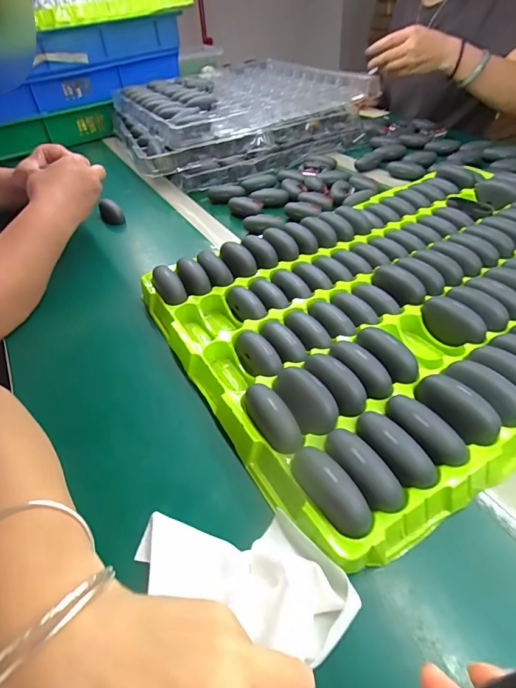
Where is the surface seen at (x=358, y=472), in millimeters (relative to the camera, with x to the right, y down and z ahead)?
(68, 87, 270)

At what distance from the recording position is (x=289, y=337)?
390 mm

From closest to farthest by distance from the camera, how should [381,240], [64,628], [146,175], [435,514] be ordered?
[64,628], [435,514], [381,240], [146,175]

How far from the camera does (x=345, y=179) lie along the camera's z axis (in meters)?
0.685

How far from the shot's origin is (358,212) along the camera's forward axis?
1.881ft

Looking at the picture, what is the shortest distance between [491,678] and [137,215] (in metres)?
0.810

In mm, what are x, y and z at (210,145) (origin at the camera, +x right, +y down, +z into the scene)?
(-86, -359, 723)

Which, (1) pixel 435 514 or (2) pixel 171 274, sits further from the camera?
(2) pixel 171 274

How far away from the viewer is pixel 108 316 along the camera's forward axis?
1.877 ft

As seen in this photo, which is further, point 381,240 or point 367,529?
point 381,240

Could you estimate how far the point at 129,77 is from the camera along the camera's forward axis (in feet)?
3.187

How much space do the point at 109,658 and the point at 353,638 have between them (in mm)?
166

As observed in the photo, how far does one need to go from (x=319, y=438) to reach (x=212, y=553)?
0.112 m

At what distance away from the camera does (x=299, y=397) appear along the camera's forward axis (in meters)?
0.339

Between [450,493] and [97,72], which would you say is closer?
[450,493]

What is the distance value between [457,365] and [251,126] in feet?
1.951

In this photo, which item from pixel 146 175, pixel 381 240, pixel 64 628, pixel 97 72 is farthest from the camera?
pixel 97 72

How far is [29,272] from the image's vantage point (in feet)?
1.580

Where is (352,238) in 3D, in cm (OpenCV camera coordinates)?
(12.6, -14.0, 53.3)

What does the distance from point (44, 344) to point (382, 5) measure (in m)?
1.758

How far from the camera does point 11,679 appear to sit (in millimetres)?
150

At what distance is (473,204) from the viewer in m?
0.565

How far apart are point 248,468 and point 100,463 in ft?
0.446
